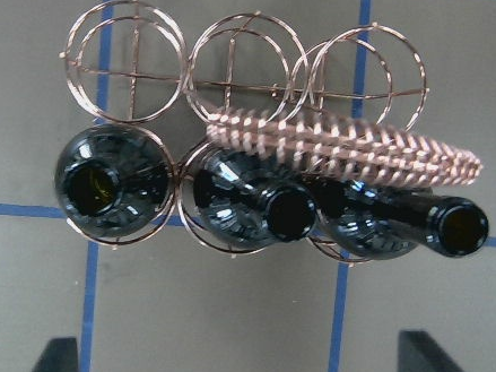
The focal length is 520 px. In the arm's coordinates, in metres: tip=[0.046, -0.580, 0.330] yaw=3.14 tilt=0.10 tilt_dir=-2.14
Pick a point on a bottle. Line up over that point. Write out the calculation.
Bottle: pixel (114, 173)
Going straight down, the gripper lands at: (191, 212)
Offset right in the picture ≈ -0.043 m
Offset up in the picture ≈ 0.050 m
Picture right, in the arm's axes = (cos(yaw), sin(yaw)) = (cos(3.14), sin(3.14)) = (-1.000, 0.002)
Picture up, in the arm's axes = (-sin(yaw), cos(yaw)) = (-0.002, -1.000)
Move = offset right · picture right + offset up · picture up = -0.043 · (-1.000, 0.002) + 0.050 · (-0.002, -1.000) = (0.043, -0.050) m
Goal = tip + move = (0.046, -0.580) + (0.043, -0.050) = (0.089, -0.630) m
Length of the move = √(0.043² + (-0.050)²) = 0.066 m
Already lined up (within 0.02 m)? 0.066 ≥ 0.02, so no
